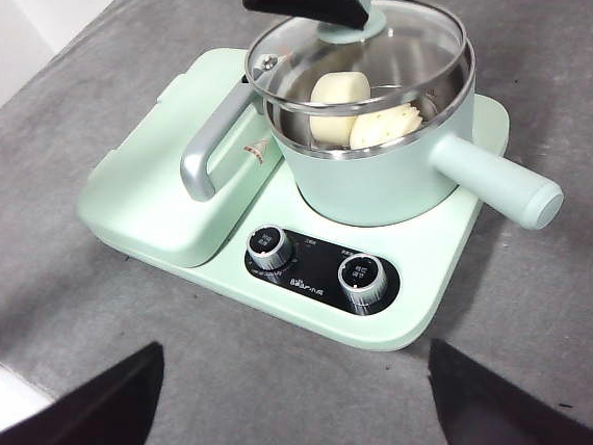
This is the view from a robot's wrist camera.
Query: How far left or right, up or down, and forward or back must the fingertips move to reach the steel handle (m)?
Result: left: 0.074 meters, up: 0.003 meters, forward: 0.281 meters
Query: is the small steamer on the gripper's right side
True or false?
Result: true
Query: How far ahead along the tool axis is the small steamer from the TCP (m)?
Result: around 0.216 meters
